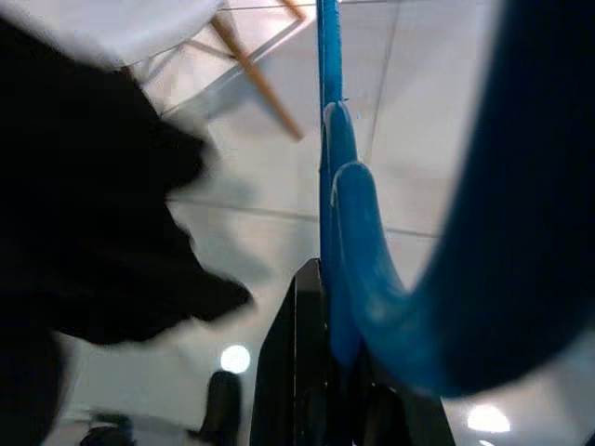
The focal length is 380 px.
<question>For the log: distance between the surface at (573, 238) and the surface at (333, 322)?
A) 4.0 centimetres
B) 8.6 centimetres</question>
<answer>A</answer>
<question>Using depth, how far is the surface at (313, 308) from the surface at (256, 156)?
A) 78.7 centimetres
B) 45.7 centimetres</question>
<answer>A</answer>
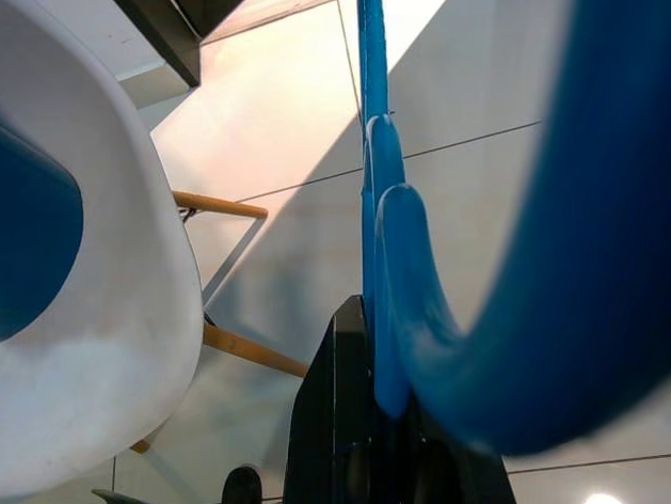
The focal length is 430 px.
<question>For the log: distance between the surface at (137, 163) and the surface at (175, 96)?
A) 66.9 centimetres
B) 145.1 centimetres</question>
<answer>A</answer>
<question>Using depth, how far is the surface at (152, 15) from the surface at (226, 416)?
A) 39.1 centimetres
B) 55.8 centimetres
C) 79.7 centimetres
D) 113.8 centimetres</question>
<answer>C</answer>
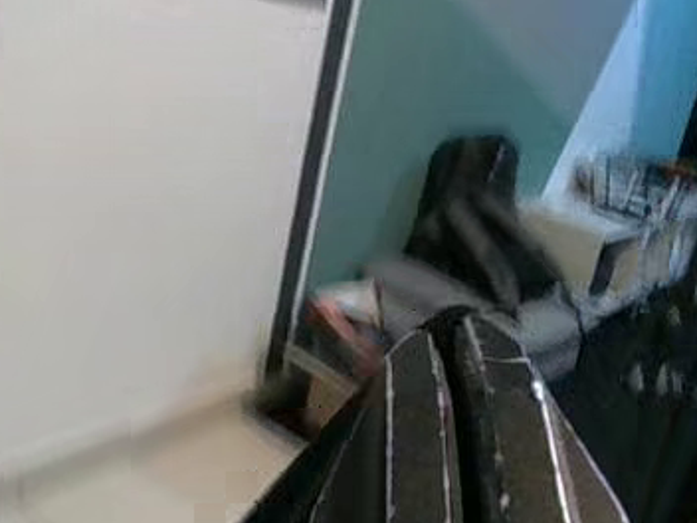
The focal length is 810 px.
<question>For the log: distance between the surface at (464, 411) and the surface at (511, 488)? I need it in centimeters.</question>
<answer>1.3 centimetres</answer>
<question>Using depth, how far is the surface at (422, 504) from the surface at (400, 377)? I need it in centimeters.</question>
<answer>1.9 centimetres</answer>
